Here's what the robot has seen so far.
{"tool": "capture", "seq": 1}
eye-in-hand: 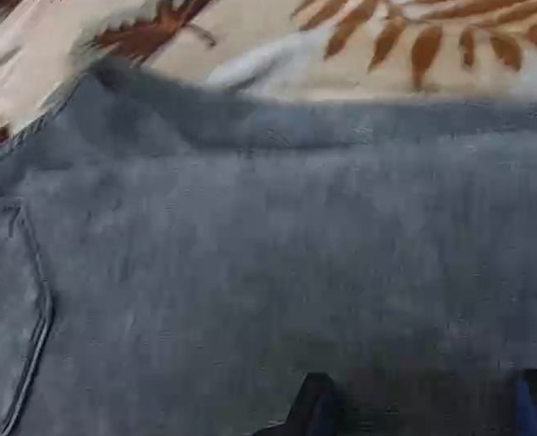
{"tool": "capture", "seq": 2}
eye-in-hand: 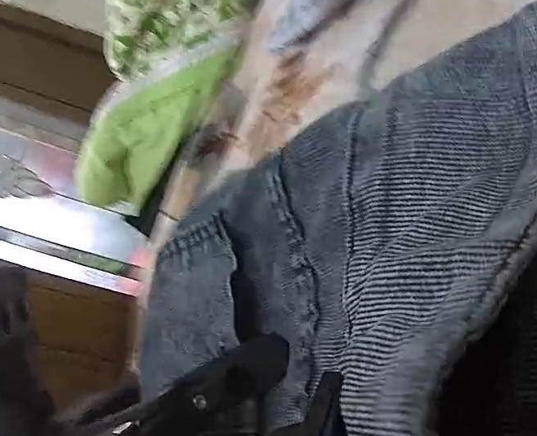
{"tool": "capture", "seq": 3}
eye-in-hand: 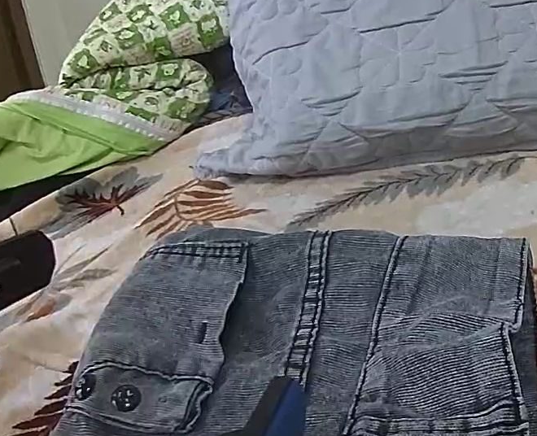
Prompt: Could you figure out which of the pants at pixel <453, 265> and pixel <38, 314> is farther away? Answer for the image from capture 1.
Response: Pixel <38, 314>

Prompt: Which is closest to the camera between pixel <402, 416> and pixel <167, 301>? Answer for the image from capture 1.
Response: Pixel <402, 416>

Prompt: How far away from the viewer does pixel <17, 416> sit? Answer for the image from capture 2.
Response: 0.174 meters

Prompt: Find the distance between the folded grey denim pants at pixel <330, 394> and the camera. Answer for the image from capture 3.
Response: 0.203 meters

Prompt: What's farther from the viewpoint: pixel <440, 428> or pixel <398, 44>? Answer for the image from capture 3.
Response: Pixel <398, 44>

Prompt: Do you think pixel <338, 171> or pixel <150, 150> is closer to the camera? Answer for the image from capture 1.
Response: Pixel <338, 171>

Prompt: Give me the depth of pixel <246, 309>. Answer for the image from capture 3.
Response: 0.262 meters

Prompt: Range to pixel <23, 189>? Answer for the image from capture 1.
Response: 0.217 meters

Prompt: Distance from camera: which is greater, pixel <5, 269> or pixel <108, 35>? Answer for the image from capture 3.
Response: Pixel <108, 35>

